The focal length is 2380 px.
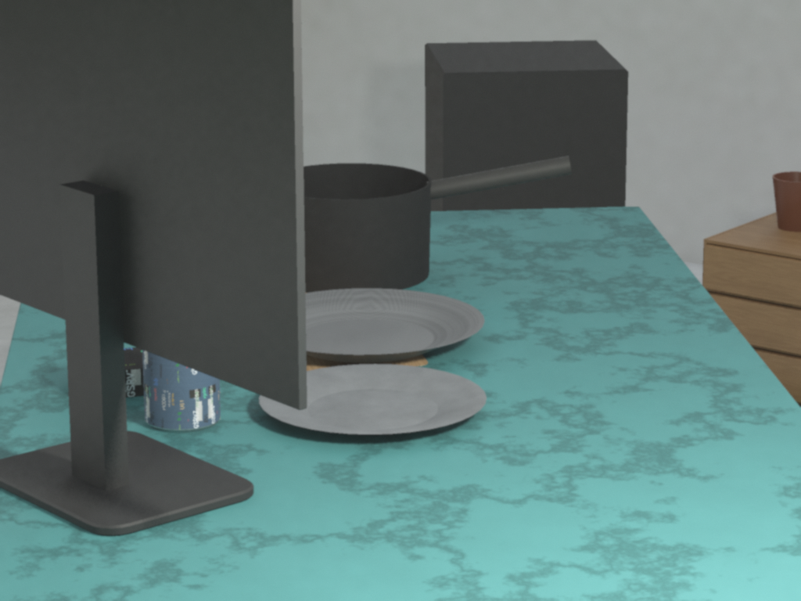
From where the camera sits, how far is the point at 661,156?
5868 mm

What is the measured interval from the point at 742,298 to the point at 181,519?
91.83 inches

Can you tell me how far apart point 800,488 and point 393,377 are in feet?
1.568

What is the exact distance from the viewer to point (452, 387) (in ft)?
7.862

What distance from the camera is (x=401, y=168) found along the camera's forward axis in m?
2.910

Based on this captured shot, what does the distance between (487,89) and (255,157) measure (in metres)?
2.837

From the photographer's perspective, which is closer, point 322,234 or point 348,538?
point 348,538

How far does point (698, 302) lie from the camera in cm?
274.3

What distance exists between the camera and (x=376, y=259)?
2.772 meters

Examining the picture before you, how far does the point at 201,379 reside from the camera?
7.510ft

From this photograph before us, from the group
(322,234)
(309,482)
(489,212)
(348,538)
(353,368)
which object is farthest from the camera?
(489,212)

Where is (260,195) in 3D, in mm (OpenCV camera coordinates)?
(-112, -84, 1902)

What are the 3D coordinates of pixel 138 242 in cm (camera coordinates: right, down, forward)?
(-22.7, -5.0, 205.2)

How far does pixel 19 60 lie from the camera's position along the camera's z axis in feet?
7.051

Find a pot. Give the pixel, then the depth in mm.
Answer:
(385,224), 2764 mm

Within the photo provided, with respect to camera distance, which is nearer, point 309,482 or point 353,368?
point 309,482

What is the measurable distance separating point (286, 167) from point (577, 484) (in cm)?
46.9

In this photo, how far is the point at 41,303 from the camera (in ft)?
7.204
